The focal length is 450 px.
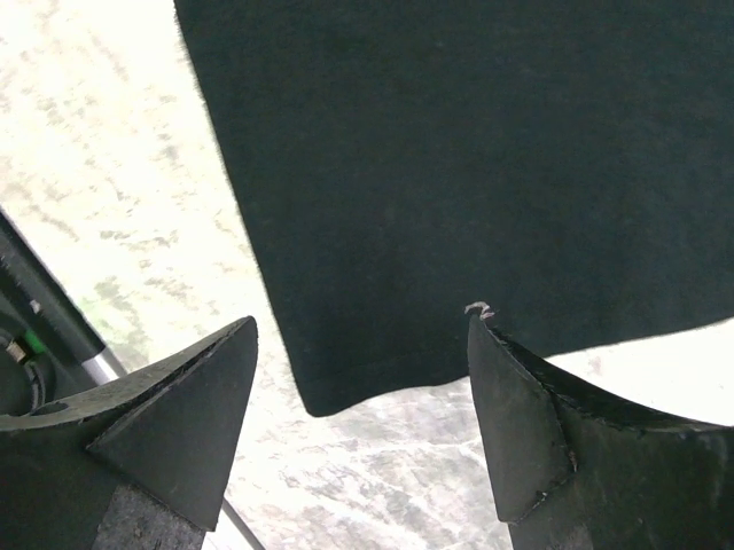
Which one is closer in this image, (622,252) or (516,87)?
(516,87)

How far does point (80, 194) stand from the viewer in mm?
179

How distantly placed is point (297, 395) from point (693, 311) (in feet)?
0.64

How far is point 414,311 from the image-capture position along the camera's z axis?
20.6cm

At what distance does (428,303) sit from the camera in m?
0.20

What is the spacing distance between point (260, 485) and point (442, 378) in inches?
4.62

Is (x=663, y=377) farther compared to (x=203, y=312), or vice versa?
(x=663, y=377)

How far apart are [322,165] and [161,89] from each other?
0.214 feet

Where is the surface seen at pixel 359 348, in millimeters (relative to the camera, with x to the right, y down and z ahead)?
(-8, 36, 212)

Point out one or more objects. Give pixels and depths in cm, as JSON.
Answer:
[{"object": "shirt", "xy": [482, 150], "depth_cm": 18.0}]

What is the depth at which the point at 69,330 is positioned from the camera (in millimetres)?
201

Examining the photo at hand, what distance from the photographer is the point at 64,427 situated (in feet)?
0.20

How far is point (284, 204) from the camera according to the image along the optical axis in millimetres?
184

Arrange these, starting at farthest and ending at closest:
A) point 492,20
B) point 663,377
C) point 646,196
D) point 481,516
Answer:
point 481,516 > point 663,377 > point 646,196 > point 492,20

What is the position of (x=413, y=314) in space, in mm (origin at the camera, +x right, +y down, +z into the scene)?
(17, 19, 207)

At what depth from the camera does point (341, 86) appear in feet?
0.55

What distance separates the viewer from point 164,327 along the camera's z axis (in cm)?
20.4

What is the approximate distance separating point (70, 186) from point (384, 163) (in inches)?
4.93
